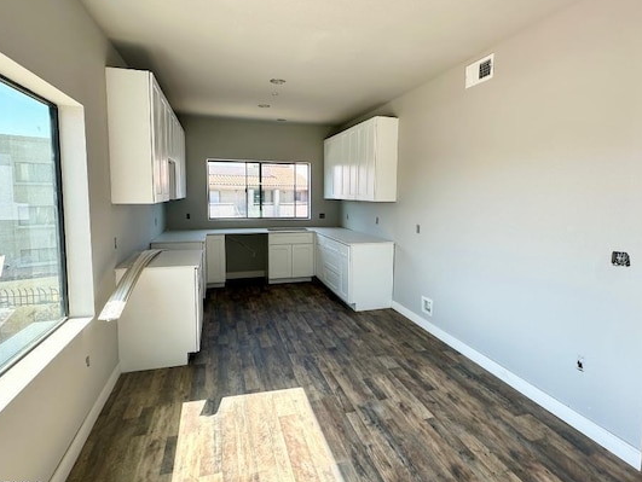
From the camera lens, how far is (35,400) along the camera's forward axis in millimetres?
1729

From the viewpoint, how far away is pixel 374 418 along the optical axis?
2.48 m

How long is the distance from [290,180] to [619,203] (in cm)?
521

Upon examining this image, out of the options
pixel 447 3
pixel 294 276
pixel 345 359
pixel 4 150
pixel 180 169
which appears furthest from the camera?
pixel 294 276

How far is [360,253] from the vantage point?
455 centimetres

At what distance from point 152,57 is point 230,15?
1199 mm

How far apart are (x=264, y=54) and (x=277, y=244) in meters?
3.22

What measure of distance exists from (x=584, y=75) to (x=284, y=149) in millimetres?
4866

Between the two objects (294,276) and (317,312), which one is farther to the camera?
(294,276)

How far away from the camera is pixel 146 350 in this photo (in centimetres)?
319

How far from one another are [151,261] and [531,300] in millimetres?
3153

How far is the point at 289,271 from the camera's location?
5962 mm

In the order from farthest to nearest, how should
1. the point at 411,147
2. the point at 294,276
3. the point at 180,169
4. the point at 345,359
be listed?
the point at 294,276, the point at 180,169, the point at 411,147, the point at 345,359

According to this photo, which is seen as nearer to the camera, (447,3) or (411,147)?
(447,3)

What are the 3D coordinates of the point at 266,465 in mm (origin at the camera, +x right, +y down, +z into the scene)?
(-293, 1224, 2081)

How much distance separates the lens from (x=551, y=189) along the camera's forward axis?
2.40m

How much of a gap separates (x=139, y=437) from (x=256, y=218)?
4.48 meters

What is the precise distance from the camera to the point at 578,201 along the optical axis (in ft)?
7.29

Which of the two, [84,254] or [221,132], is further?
[221,132]

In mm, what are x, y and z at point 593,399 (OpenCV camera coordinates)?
(1670, 965, 2229)

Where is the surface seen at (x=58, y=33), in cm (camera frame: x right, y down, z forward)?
(-141, -112, 198)

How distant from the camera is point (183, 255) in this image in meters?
3.73

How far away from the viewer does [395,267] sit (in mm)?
4624
